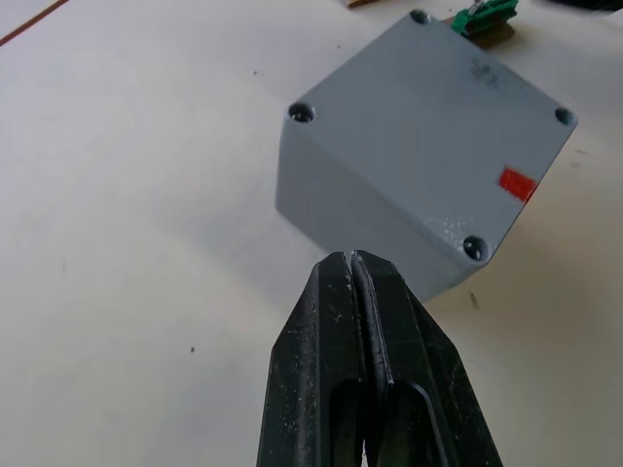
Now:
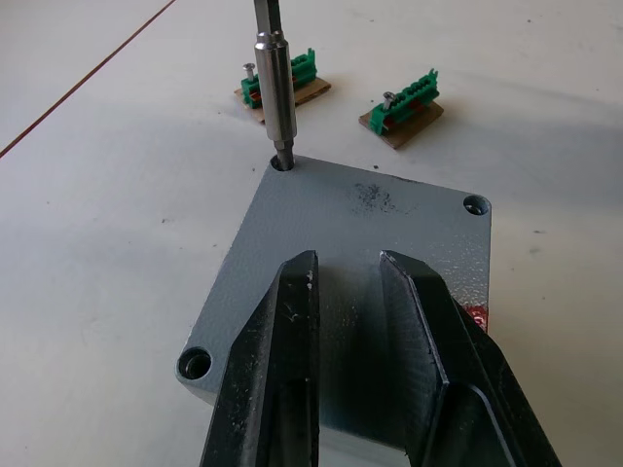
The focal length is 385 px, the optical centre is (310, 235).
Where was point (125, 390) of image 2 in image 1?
[222, 207]
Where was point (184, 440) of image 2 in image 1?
[274, 253]
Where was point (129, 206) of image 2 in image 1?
[224, 56]
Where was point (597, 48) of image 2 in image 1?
out of view
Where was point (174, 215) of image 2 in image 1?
[266, 72]
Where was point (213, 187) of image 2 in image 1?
[302, 55]
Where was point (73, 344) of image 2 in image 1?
[175, 163]
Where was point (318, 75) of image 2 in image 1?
out of view
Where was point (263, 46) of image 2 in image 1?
out of view
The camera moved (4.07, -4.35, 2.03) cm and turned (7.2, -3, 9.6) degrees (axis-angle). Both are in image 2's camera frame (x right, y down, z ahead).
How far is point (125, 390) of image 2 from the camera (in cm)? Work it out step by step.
Match in image 1: (222, 207)
Lens distortion: small
Corrected for the turn = (222, 207) rotated by (-7.2, 3, -9.6) degrees = (243, 269)
Disparity in y = 269 - 390 = -121 px
Pixels from centre = 269 - 235 = 34 px
Depth = (focal length * move down - pixels from centre * move ahead) / disparity = (385 * (-4.35) - 34 * 2.03) / (-121) = (-1674.75 - 69.02) / (-121) = -1743.77 / (-121) = 14.4 cm
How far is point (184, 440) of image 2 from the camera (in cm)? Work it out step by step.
Match in image 1: (274, 253)
Lens distortion: small
Corrected for the turn = (274, 253) rotated by (-7.2, 3, -9.6) degrees = (301, 306)
Disparity in y = 306 - 440 = -134 px
Pixels from centre = 306 - 235 = 71 px
Depth = (focal length * move down - pixels from centre * move ahead) / disparity = (385 * (-4.35) - 71 * 2.03) / (-134) = (-1674.75 - 144.13) / (-134) = -1818.88 / (-134) = 13.6 cm
